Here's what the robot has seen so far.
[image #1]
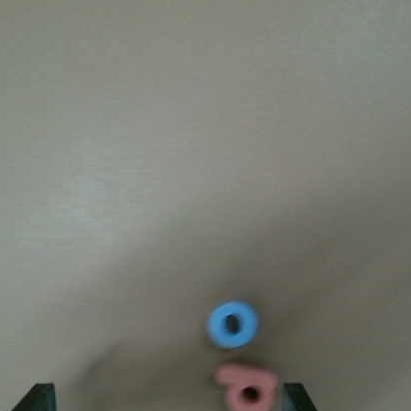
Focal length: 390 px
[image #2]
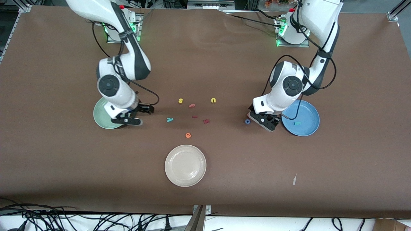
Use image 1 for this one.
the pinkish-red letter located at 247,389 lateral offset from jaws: right 1.6 inches
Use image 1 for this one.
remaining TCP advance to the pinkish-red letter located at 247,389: 2.0 inches
